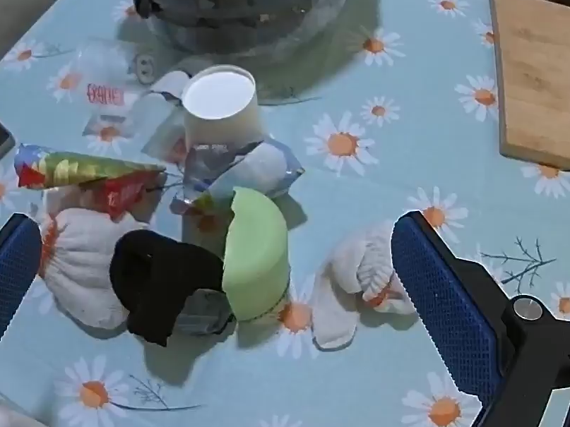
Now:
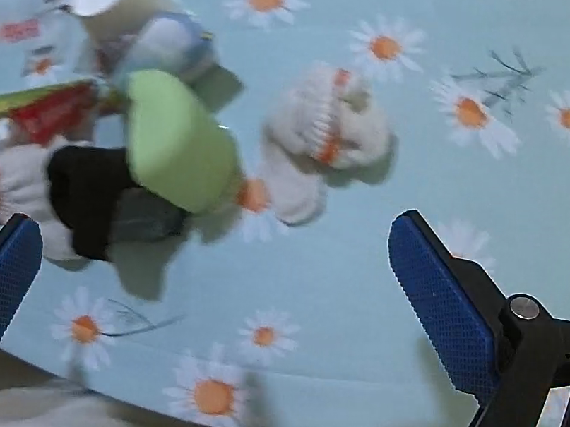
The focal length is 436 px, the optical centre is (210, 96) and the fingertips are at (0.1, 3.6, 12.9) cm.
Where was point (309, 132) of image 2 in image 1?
[367, 277]
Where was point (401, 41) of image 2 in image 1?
[448, 214]
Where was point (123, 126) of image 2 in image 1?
[188, 223]
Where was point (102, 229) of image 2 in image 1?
[171, 320]
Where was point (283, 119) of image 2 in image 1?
[348, 262]
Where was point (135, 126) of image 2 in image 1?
[227, 236]
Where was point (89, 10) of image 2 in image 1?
[203, 113]
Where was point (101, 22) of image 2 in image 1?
[209, 127]
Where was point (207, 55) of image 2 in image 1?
[289, 185]
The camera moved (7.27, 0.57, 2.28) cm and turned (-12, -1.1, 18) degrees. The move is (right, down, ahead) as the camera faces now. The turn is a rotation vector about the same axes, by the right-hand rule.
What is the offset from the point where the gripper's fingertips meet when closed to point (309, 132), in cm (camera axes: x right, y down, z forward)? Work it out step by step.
In image 1: (367, 277)
Lens distortion: too large to triangulate
Depth ≈ 23.4 cm
Right of the camera = (x − centre x) × depth ÷ focal length = (309 − 210) × 23.4 ÷ 436 = 5.3 cm
Down from the camera = (y − centre y) × depth ÷ focal length = (132 − 96) × 23.4 ÷ 436 = 1.9 cm
Offset = (right, down, depth) − fingertips = (5.3, 1.9, 23.4) − (0.1, 3.6, 12.9) = (5.2, -1.7, 10.5) cm
Between the fingers? no
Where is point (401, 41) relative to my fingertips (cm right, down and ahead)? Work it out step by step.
In image 1: (448, 214)
Lens distortion: too large to triangulate
Depth ≈ 27.9 cm
Right of the camera ≈ 13.2 cm
Down from the camera ≈ -3.8 cm
Offset = (right, down, depth) − fingertips = (13.2, -3.8, 27.9) − (0.1, 3.6, 12.9) = (13.1, -7.4, 15.0) cm
Between the fingers? no
